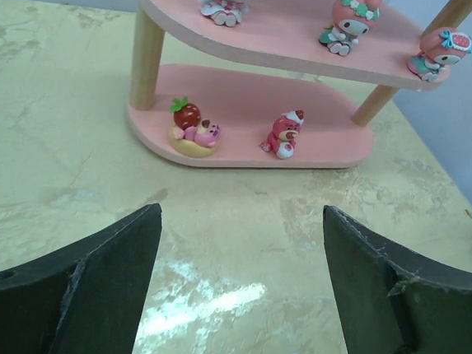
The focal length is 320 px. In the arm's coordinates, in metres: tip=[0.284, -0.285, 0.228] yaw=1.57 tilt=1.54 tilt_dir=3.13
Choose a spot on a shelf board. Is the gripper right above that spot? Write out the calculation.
Shelf board: pixel (245, 101)
Where the gripper would land: (172, 324)
Gap right in the image ≈ 0.054 m
Gap up in the image ≈ 0.304 m
Image right, in the arm's axes = (cos(yaw), sin(yaw)) = (cos(1.57), sin(1.57)) = (0.001, 1.000)
Image up, in the arm's axes = (-sin(yaw), cos(yaw)) = (-1.000, 0.001)
Move = gap right · image right + gap up · image up = 0.054 · (0.001, 1.000) + 0.304 · (-1.000, 0.001) = (-0.304, 0.054) m
Goal = tip + move = (0.284, -0.285) + (-0.304, 0.054) = (-0.020, -0.231) m
Length of the move = √((-0.304)² + 0.054²) = 0.309 m
Lined up (within 0.02 m)? 0.309 ≥ 0.02, so no
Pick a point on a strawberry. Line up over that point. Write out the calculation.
Strawberry: pixel (186, 114)
Where the gripper would land: (172, 324)
Gap right in the image ≈ -0.029 m, ignoring height (the point only appears right of the landing spot because of the viewpoint)
Gap up in the image ≈ 0.197 m
Image right, in the arm's axes = (cos(yaw), sin(yaw)) = (cos(1.57), sin(1.57)) = (0.001, 1.000)
Image up, in the arm's axes = (-sin(yaw), cos(yaw)) = (-1.000, 0.001)
Move = gap right · image right + gap up · image up = -0.029 · (0.001, 1.000) + 0.197 · (-1.000, 0.001) = (-0.197, -0.029) m
Goal = tip + move = (0.284, -0.285) + (-0.197, -0.029) = (0.087, -0.314) m
Length of the move = √((-0.197)² + (-0.029)²) = 0.199 m
Already lined up (within 0.02 m)? 0.199 ≥ 0.02, so no
